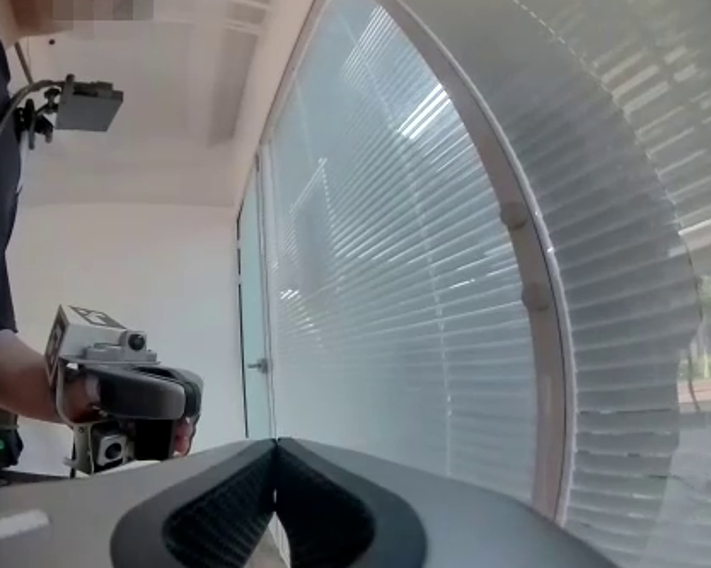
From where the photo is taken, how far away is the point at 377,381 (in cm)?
54.0

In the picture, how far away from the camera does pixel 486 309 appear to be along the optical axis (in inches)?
14.19

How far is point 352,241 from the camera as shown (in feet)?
2.140

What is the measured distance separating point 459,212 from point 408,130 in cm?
20.8

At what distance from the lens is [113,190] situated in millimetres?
1633

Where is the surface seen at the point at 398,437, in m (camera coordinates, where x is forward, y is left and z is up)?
(0.470, -0.097, -0.296)

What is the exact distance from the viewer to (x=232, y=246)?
200.7 centimetres

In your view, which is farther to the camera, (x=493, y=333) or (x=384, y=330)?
(x=384, y=330)

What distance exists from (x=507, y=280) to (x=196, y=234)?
2208 mm

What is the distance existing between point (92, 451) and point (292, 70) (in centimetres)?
142.0

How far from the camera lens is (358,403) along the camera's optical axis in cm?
58.3

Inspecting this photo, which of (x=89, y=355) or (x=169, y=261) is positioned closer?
(x=89, y=355)

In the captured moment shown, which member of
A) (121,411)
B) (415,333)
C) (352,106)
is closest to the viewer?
(121,411)

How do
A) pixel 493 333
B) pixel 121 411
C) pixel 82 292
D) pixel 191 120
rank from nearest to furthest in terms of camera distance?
pixel 121 411, pixel 493 333, pixel 82 292, pixel 191 120

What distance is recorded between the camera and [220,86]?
1781 mm

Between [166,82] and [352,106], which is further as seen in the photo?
[166,82]

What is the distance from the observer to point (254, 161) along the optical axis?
1.451m

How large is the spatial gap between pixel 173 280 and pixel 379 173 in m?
1.857

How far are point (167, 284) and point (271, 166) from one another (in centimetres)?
127.5

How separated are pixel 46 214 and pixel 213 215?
164.9 cm

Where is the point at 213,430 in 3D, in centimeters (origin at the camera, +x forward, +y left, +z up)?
(150.7, 98.9, -108.5)

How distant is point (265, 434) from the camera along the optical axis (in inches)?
45.26

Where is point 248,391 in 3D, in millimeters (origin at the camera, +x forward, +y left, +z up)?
(1587, 722, -753)
